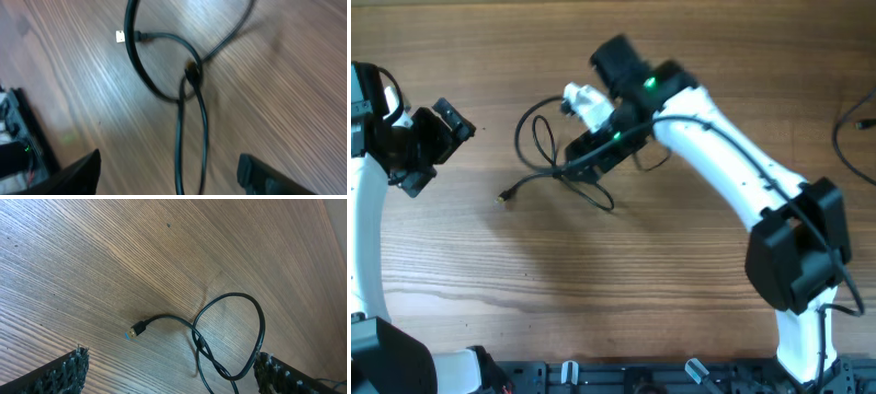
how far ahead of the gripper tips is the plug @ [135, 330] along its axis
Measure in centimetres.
Roughly 14.2 centimeters.

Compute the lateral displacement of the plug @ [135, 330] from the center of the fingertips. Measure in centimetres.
That's 5.7 centimeters left.

